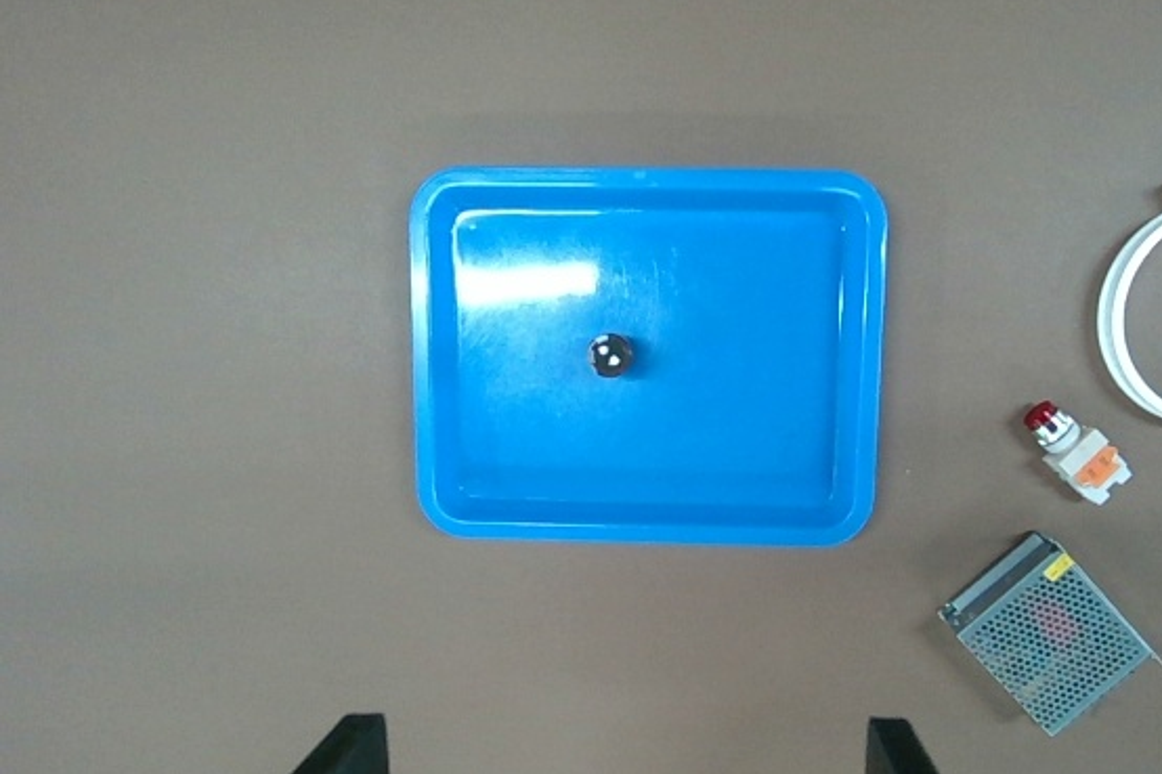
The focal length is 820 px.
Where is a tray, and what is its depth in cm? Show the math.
Pixel: (481, 468)
Endpoints: (413, 351), (881, 359)
Span in pixels = sqrt((881 - 413)**2 + (359 - 351)**2) = 468 px
True span ~ 33.7 cm
Distance from the camera = focal length * true span / span in pixels = 820 * 33.7 / 468 = 59.0 cm
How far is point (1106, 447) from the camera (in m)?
0.581
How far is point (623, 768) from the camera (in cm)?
65.5
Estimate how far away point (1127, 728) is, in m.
0.642
